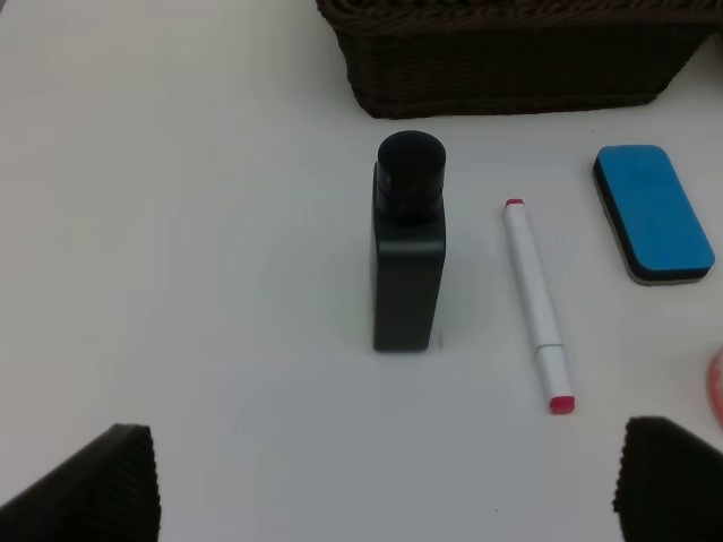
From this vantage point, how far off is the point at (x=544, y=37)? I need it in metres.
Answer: 0.463
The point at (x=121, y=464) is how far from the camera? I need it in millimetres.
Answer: 105
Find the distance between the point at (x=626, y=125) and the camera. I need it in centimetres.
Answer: 53.3
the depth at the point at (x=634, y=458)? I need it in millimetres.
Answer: 110
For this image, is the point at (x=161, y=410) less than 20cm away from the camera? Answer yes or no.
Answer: No
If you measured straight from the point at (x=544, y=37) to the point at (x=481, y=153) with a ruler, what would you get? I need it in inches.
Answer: 3.6
